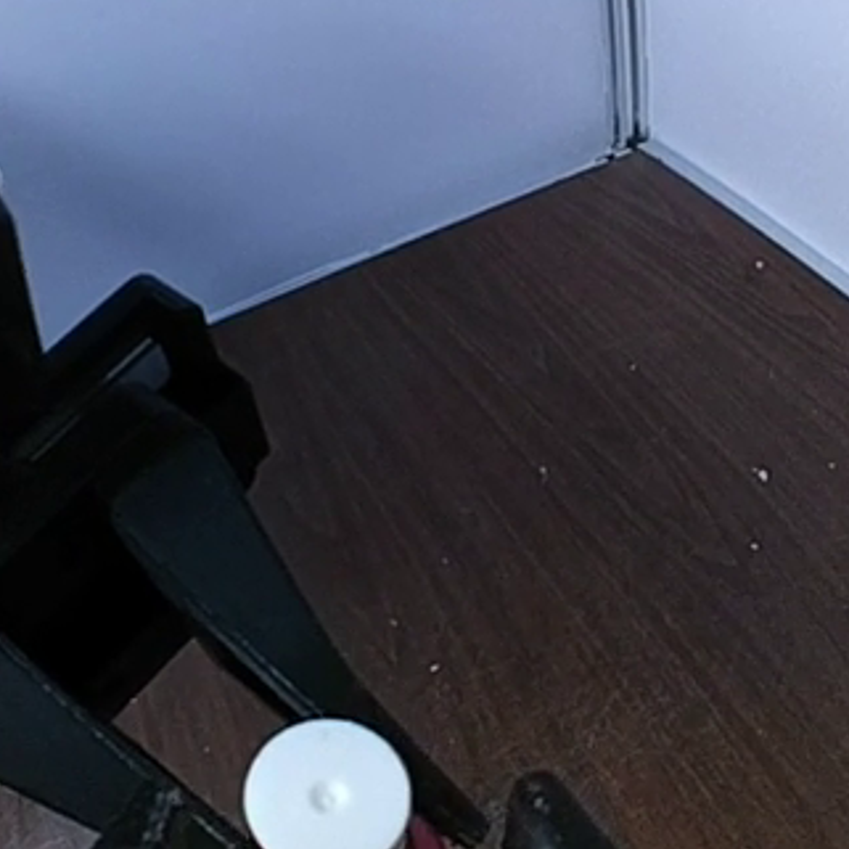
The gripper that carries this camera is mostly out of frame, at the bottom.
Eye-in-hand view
How far apart sideways are the gripper tips and the white cap at <329, 797>, and in what direction?
2 mm left
In camera terms, does the TCP go up or down to point at the white cap at <329, 797>?
up
